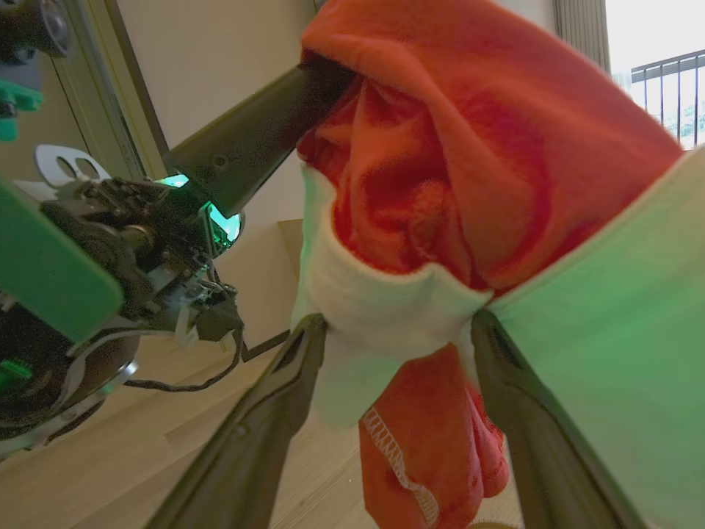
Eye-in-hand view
Where along the depth axis is pixel column 634, row 65, counting from the camera?
About 2.70 m
Pixel column 670, row 56 is how far from the camera?
About 2.51 m
Please compute the straight-line distance between pixel column 634, row 65 and pixel column 670, row 56.
About 0.25 m
How far back from the lens is pixel column 704, row 84?
About 2.41 m
I want to know how far pixel column 682, row 97 is from the camera.
About 2.53 m
what's the real distance pixel column 682, row 97 to pixel column 704, row 84
About 0.16 m
